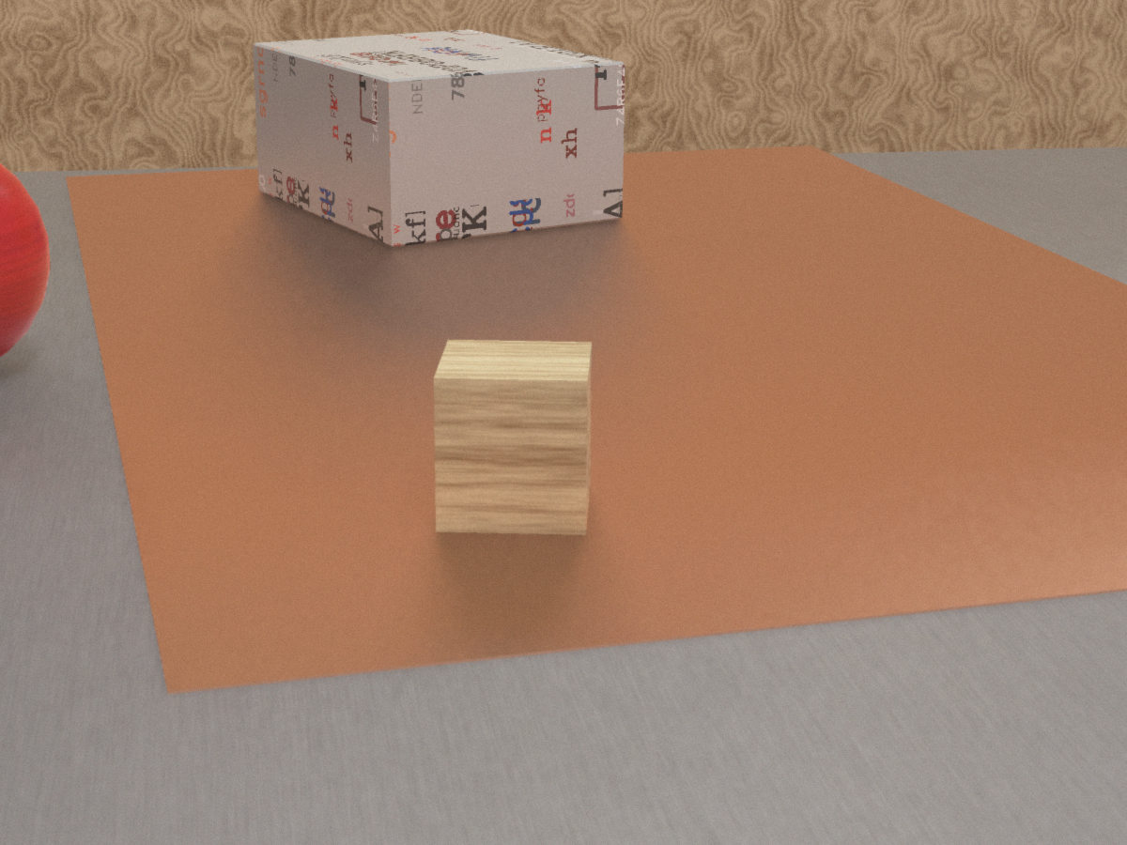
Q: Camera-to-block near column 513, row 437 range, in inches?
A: 15.8 in
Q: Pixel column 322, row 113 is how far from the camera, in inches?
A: 27.1 in
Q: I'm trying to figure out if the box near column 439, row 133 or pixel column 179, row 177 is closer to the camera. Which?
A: The box near column 439, row 133
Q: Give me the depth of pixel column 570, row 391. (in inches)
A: 15.7 in
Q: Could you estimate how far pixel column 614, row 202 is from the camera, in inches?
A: 27.6 in
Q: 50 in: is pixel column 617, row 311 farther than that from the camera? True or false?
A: False
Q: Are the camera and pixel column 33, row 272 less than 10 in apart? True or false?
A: False
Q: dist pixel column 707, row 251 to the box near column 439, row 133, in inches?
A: 3.8 in
